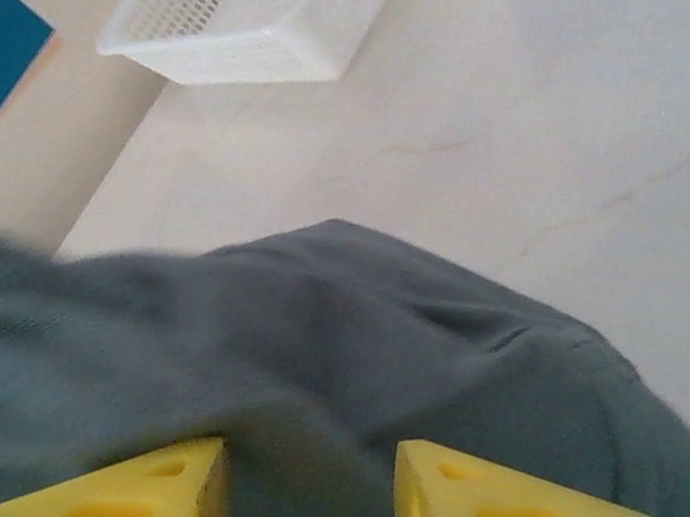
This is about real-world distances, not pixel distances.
Euclidean the point at (164, 484)–the point at (544, 115)	390 mm
distance from camera to the point at (164, 484)	73 mm
measured depth of the point at (227, 167)	580 mm
dist the point at (556, 8) to the point at (289, 426)	447 mm
the point at (544, 115) observed depth	407 mm
range to the point at (152, 36)	690 mm
farther of the point at (556, 8) and the point at (511, 496)	the point at (556, 8)
